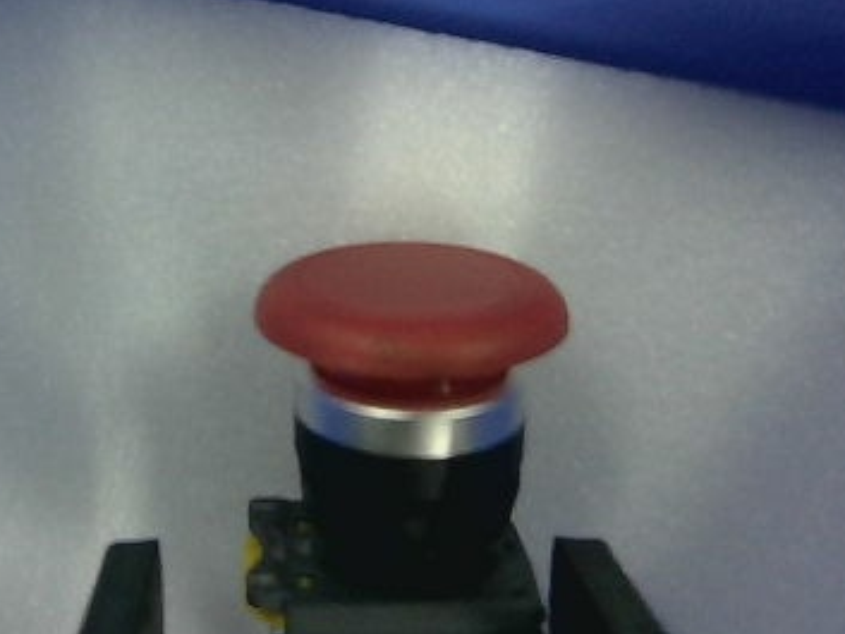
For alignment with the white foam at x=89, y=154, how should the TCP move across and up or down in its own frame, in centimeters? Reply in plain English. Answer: In the end effector's frame, pointing the fingers straight at the white foam at x=89, y=154 calls for a shift of 3.8 cm left and 6.4 cm up.
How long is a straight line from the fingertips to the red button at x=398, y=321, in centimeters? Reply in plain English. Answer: The distance separating the red button at x=398, y=321 from the fingertips is 5.4 cm.
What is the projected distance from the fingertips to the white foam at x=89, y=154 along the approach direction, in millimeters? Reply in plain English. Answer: The forward offset of the white foam at x=89, y=154 from the gripper's fingertips along the approach axis is 7 mm.
